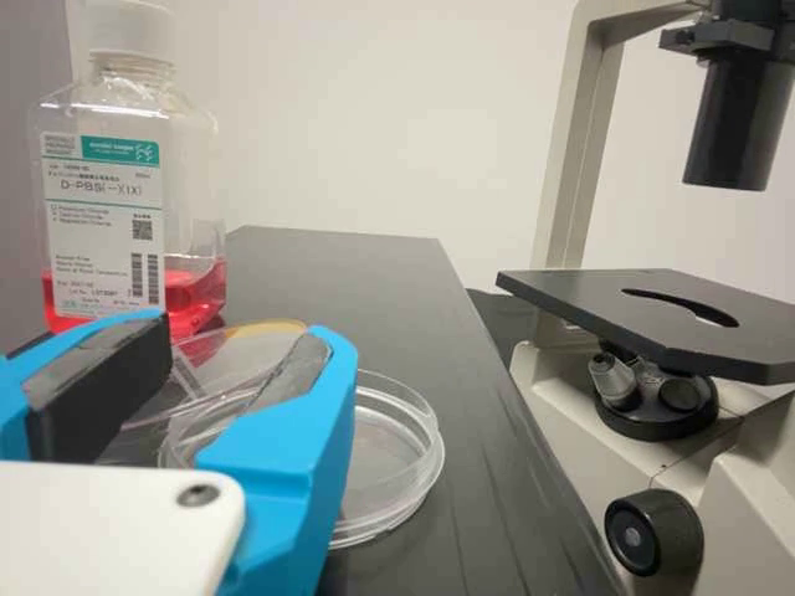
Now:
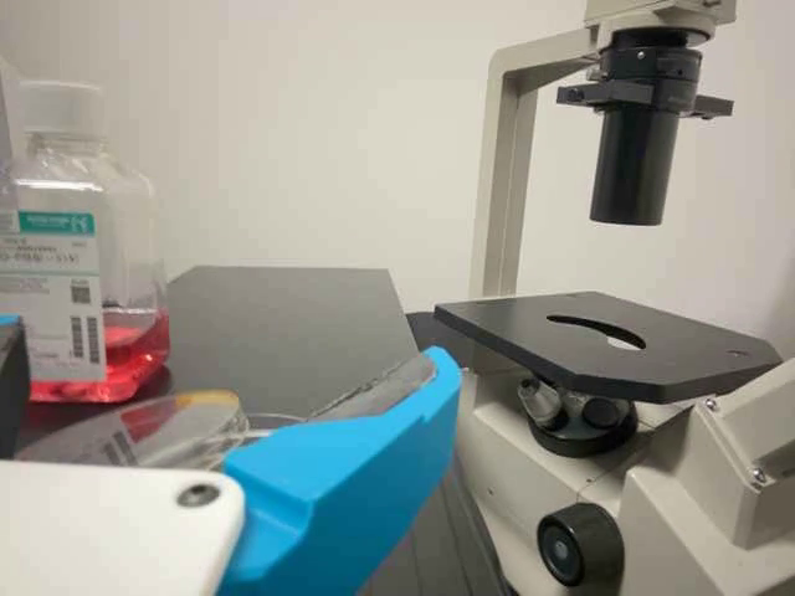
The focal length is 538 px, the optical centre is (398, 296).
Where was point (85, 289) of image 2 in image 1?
[147, 224]
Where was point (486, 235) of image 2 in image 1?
[555, 201]
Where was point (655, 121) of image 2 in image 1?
[769, 73]
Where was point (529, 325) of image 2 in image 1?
[602, 297]
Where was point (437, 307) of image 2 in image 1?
[500, 273]
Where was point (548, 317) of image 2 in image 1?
[623, 290]
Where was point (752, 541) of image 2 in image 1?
out of view
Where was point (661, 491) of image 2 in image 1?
[752, 480]
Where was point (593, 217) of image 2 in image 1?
[686, 180]
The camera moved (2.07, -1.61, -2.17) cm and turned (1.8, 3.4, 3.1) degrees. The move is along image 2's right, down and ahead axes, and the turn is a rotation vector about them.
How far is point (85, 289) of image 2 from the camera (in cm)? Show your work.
Same point in image 1: (147, 224)
Lens distortion: small
With the camera's turn undone = (147, 224) rotated by (-1.8, -3.4, -3.1) degrees = (105, 254)
Shift in y = 254 - 289 = -35 px
Pixels from centre = 254 - 296 = -42 px
Depth = (focal length * move down - pixels from centre * move ahead) / shift = (538 * (-1.61) - (-42) * (-2.17)) / (-35) = (-866.18 - 91.14) / (-35) = -957.32 / (-35) = 27.4 cm
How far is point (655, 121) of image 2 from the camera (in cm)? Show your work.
Same point in image 1: (769, 73)
Lens distortion: small
With the camera's turn undone = (769, 73) rotated by (-1.8, -3.4, -3.1) degrees = (708, 82)
Shift in x = 708 - 655 = 53 px
Pixels from centre = 708 - 398 = 310 px
Depth = (focal length * move right - pixels from centre * move ahead) / shift = (538 * 2.07 - 310 * (-2.17)) / 53 = (1113.66 - (-672.7)) / 53 = 1786.36 / 53 = 33.7 cm
